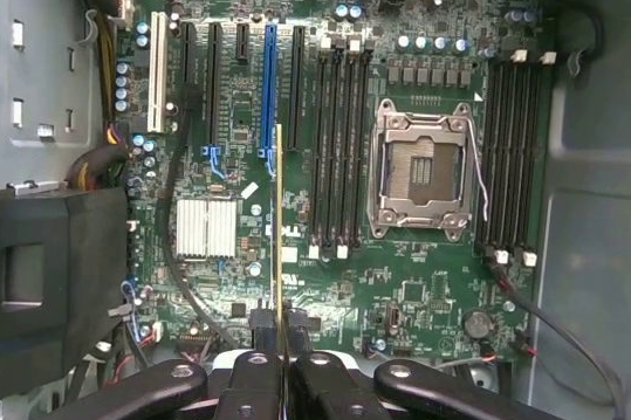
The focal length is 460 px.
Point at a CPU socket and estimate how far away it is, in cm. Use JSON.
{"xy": [422, 152], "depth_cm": 34.0}
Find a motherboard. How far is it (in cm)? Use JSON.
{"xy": [403, 81], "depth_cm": 33.5}
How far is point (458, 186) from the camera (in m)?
0.340
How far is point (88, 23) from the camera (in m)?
0.305
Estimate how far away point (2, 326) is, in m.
0.217
